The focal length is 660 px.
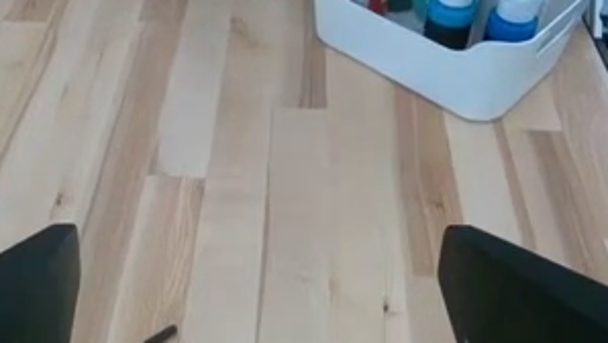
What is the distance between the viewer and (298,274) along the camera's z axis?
0.429 m

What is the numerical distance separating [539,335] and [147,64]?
0.518m

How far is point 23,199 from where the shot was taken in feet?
1.490

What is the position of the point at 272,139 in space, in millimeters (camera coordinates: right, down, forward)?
(-26, -24, 509)

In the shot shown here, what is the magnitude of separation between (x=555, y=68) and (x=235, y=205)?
0.304 m

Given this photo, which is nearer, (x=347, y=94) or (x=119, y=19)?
(x=347, y=94)

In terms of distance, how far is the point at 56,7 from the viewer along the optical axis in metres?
0.617

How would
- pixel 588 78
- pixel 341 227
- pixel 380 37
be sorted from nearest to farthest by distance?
pixel 341 227, pixel 380 37, pixel 588 78

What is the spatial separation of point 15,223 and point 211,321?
0.158 meters

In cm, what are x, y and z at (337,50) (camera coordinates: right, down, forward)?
(2.8, -10.7, 58.8)

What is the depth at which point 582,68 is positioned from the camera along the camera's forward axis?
1.920 feet

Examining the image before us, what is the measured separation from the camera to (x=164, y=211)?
455mm

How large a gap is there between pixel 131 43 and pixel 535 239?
14.49 inches

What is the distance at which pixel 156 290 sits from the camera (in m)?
0.413

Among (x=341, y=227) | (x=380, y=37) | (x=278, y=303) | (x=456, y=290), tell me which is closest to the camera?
(x=456, y=290)

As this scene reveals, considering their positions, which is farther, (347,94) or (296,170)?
(347,94)

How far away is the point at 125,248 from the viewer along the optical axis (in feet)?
1.421

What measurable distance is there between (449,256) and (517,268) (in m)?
0.018

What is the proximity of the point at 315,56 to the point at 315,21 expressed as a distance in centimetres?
5.3

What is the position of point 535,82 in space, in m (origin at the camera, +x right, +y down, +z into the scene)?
(0.186, -0.073, 0.564)

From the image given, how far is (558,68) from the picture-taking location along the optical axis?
58.4 cm

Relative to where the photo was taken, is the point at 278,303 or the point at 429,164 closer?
the point at 278,303

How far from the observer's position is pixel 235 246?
44.1 cm
